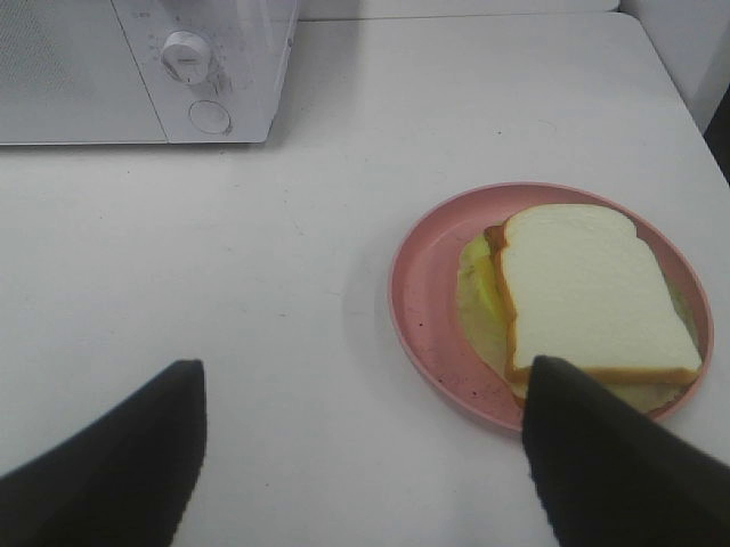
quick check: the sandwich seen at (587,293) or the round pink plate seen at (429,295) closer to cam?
sandwich

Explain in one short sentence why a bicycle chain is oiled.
Oil reduces friction and wear and helps prevent rust.

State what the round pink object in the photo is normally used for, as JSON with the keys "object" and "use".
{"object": "plate", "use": "holding and serving food"}

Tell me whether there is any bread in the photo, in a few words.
Yes, there is bread.

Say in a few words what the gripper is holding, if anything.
Nothing; it's empty.

